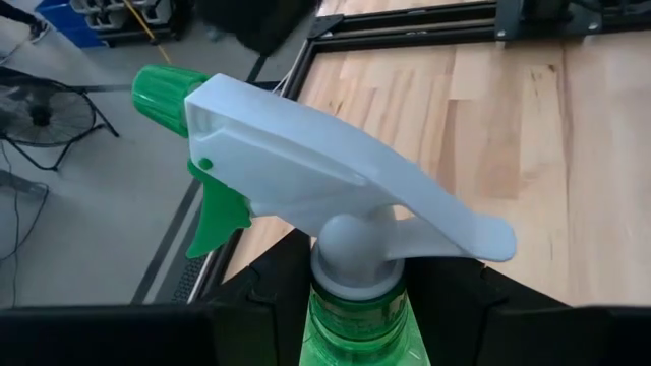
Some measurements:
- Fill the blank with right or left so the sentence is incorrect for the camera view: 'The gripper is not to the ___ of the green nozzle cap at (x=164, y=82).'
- Right
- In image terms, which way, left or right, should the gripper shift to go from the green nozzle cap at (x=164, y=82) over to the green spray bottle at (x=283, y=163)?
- Right
